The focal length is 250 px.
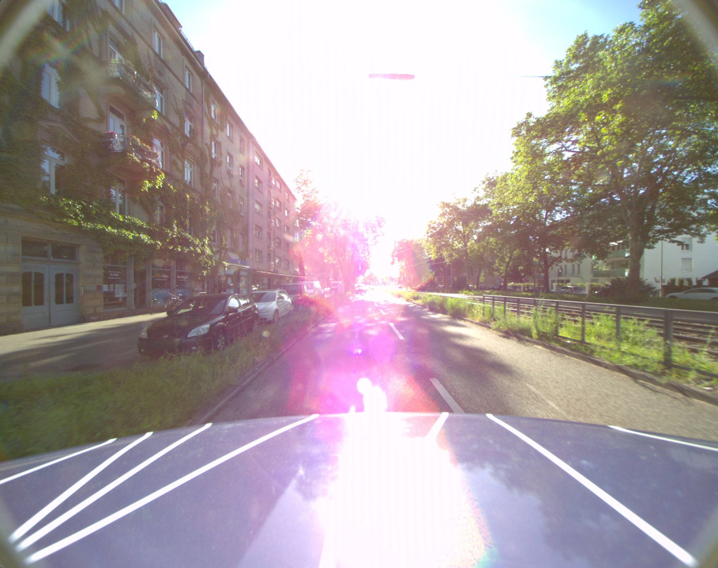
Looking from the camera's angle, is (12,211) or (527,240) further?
(527,240)

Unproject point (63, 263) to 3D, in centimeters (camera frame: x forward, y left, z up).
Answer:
(1037, 1222, 97)

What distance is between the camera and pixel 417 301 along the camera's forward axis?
2140cm

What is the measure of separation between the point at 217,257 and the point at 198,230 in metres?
3.17

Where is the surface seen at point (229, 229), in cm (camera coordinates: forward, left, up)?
(2356, 1221, 534)

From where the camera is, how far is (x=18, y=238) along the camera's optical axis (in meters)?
8.79

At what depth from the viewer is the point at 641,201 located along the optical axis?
20416 millimetres

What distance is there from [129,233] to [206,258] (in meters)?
6.66

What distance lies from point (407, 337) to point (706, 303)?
925 inches

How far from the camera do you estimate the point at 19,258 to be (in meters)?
8.82

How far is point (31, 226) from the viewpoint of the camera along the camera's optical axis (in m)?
9.16

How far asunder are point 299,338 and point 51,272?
35.6 feet

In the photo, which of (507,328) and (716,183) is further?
(716,183)

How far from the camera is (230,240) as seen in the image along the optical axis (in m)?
23.8

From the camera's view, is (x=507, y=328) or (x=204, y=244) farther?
(x=204, y=244)

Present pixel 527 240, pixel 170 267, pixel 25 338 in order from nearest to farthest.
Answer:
pixel 25 338 < pixel 170 267 < pixel 527 240

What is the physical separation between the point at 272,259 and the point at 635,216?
36124 millimetres

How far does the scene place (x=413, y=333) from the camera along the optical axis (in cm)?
919

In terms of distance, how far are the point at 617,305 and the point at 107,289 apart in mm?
32621

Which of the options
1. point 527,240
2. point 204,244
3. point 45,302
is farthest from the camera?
point 527,240

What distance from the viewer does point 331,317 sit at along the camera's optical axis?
13.7 metres

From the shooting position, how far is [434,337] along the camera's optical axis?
8345 mm

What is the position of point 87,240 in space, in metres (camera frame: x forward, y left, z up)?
(11.04, 11.95, 2.00)
